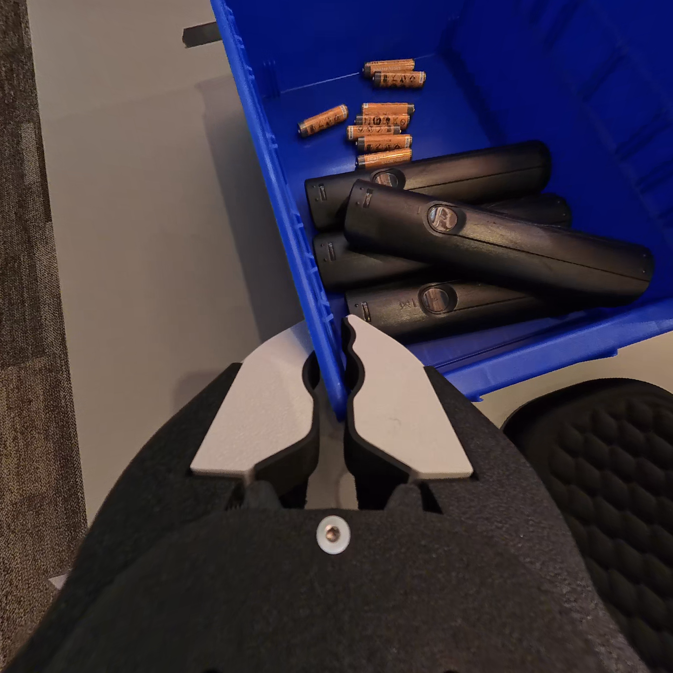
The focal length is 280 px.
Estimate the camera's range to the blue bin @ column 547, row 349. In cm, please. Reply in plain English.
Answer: The distance between the lens and the blue bin @ column 547, row 349 is 13.9cm.
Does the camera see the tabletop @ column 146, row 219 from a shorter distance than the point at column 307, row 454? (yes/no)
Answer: no
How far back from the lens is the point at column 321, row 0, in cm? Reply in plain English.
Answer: In camera coordinates, the point at column 321, row 0 has a depth of 18.8cm.
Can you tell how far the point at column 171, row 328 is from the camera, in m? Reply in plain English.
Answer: From where the picture was taken, the point at column 171, row 328 is about 0.199m away.
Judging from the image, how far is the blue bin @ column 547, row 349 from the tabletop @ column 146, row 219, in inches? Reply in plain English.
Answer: Taking depth into account, the blue bin @ column 547, row 349 and the tabletop @ column 146, row 219 are 11.0in apart.
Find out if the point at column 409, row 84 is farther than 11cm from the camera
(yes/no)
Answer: yes
